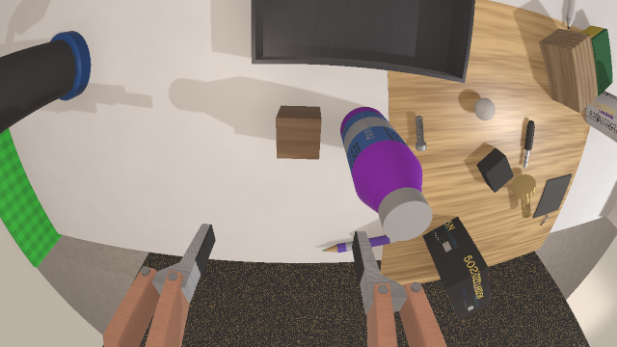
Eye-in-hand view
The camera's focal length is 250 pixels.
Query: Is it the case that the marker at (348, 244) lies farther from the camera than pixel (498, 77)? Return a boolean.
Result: true
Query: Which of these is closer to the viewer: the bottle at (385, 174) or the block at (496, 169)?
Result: the bottle
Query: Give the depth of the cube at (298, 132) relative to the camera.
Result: ~8.5in
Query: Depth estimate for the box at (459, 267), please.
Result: ~10.1in
